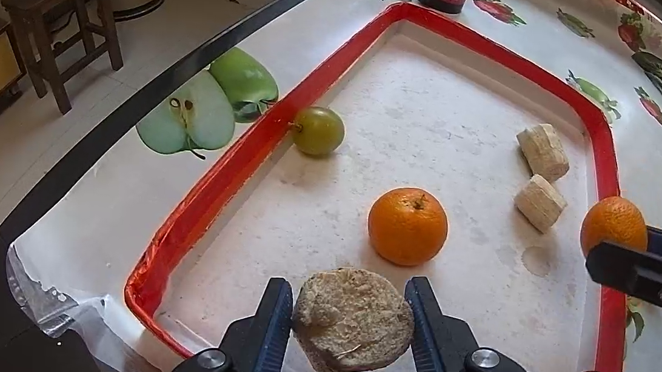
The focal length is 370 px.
Query: Does the part of the red-rimmed white tray seen at (434,101) fall inside the right half of the frame?
Result: Yes
Query: Would sliding the orange seen at (407,219) a little leftward in the image bring it nearer to the green fruit seen at (242,77)?
Result: Yes
Query: Loading items starting from the right side of the image, is the orange seen at (407,219) loaded after or before the green fruit seen at (242,77)?
Result: Before
